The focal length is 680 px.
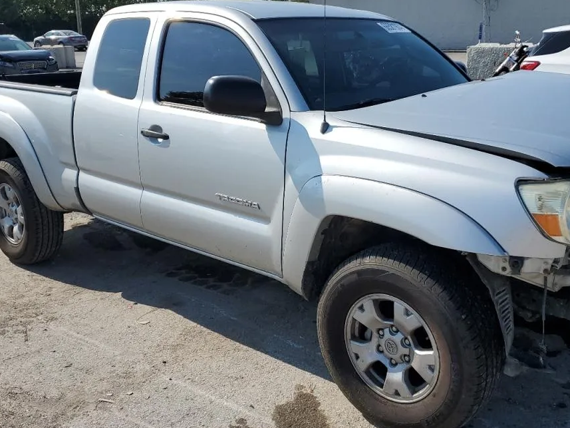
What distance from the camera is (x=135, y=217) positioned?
440 cm

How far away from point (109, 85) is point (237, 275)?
65.9 inches

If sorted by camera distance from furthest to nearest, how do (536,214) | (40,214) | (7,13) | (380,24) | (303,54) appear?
(7,13), (40,214), (380,24), (303,54), (536,214)

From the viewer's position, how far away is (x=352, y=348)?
320cm

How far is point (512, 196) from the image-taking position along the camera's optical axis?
8.57 ft

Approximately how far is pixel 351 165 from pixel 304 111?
486 millimetres

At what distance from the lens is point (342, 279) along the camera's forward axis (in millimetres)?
3126

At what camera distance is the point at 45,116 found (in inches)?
193

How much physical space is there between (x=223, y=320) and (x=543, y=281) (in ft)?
7.56

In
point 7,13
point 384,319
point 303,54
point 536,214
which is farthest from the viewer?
point 7,13

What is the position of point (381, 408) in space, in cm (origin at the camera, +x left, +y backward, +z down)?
(-45, -313, 90)

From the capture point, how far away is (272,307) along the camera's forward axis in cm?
459

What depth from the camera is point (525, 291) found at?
302 centimetres

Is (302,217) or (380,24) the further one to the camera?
(380,24)

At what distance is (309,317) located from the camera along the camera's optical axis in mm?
4428

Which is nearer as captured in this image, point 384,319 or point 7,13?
point 384,319

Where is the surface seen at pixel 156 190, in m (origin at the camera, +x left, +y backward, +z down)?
(0.78, -4.18, -0.15)

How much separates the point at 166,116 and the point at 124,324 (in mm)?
1399

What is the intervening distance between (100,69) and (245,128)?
1.52 m

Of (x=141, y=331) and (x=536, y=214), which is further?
(x=141, y=331)

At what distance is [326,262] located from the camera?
3442 mm

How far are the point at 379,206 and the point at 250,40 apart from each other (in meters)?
1.33

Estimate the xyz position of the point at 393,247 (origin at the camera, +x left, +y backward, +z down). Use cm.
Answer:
(-49, -303, 15)
